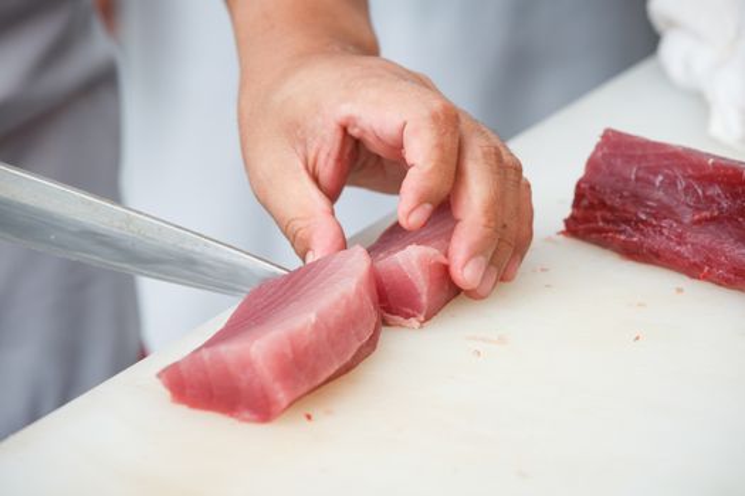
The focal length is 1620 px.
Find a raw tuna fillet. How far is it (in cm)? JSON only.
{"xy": [283, 340], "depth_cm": 63.8}
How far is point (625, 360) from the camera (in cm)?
67.4
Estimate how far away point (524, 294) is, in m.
0.724
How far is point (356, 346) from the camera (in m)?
0.660
